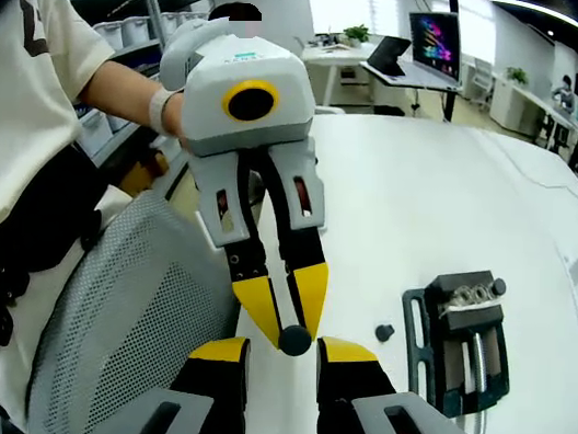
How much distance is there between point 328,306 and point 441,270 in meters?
0.153

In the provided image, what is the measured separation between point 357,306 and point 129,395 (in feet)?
0.815

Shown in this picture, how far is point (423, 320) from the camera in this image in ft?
0.661

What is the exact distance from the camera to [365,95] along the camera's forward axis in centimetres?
281.5

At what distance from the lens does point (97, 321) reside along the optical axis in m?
0.131

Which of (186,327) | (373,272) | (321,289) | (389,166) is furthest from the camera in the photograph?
(389,166)

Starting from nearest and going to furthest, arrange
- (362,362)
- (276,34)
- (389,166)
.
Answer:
(362,362) < (389,166) < (276,34)

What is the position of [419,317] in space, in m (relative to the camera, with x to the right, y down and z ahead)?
(0.144, 0.106, 0.206)

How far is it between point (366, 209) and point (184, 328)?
0.925 ft

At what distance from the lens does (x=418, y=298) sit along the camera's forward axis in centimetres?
21.8

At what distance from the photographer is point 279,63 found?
87 millimetres

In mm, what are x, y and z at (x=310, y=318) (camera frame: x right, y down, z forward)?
(13, 57, 121)

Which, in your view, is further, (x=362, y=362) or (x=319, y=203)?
(x=319, y=203)

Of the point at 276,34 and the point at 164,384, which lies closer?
the point at 164,384

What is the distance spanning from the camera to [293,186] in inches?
5.45

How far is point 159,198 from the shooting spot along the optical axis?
20.1 centimetres

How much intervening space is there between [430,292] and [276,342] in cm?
18.4

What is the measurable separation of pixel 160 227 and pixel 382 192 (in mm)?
314

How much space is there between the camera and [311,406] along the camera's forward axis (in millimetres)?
162

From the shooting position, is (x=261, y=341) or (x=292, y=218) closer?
(x=292, y=218)

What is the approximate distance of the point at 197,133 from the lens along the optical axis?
110 millimetres

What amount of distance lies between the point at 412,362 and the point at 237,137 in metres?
0.244

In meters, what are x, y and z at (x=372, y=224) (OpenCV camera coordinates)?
(0.115, 0.009, 0.305)
